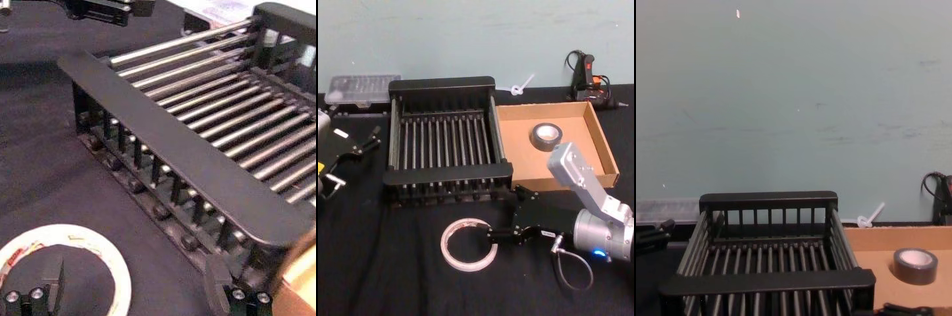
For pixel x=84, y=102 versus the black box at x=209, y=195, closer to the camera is the black box at x=209, y=195.
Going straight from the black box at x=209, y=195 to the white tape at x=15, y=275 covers 14.3 centimeters.
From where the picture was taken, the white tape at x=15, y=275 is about 22.2 centimeters away.
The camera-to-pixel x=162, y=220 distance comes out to 26.0 centimeters.
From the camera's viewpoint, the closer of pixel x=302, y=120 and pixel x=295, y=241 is pixel x=295, y=241.
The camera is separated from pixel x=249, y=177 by 18.1 centimeters.
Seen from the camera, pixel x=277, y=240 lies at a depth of 15.1 centimeters.
